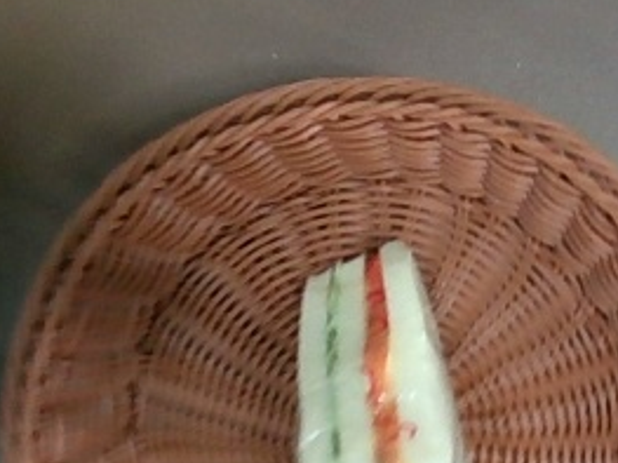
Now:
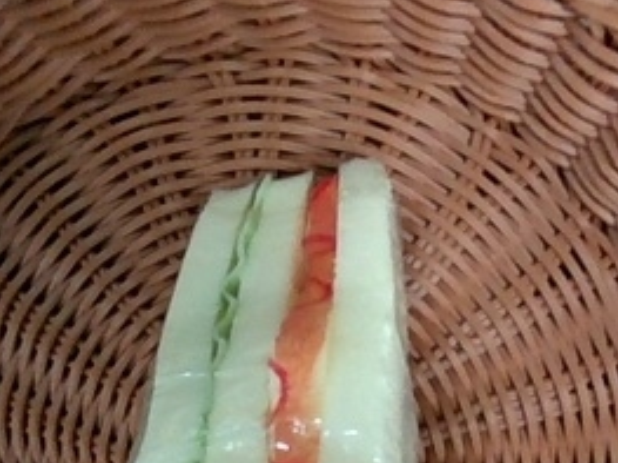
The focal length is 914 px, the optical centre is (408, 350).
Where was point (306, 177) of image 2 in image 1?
[361, 258]
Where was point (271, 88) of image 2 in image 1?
[329, 208]
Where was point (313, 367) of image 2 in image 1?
[385, 365]
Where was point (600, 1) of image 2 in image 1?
[503, 131]
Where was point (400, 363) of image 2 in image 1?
[434, 354]
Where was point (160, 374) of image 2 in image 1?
[303, 387]
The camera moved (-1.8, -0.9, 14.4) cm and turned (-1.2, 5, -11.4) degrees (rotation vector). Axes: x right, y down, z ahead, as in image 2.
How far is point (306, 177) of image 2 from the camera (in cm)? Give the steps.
Same point in image 1: (361, 258)
Lens distortion: small
Corrected for the turn = (361, 258) rotated by (1.2, -5, 11.4) degrees = (302, 222)
Disparity in y = 222 − 177 = 45 px
Pixels from centre = 222 − 350 = -128 px
Depth = (focal length × move down − pixels from centre × move ahead) ÷ disparity = (914 × (-0.9) − (-128) × 14.4) ÷ 45 = (-822.6 − (-1843.2)) ÷ 45 = 1020.6 ÷ 45 = 22.7 cm
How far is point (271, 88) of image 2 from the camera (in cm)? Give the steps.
Same point in image 1: (329, 208)
Lens distortion: small
Corrected for the turn = (329, 208) rotated by (1.2, -5, 11.4) degrees = (280, 166)
Disparity in y = 166 − 88 = 78 px
Pixels from centre = 166 − 350 = -184 px
Depth = (focal length × move down − pixels from centre × move ahead) ÷ disparity = (914 × (-0.9) − (-184) × 14.4) ÷ 78 = (-822.6 − (-2649.6)) ÷ 78 = 1827 ÷ 78 = 23.4 cm
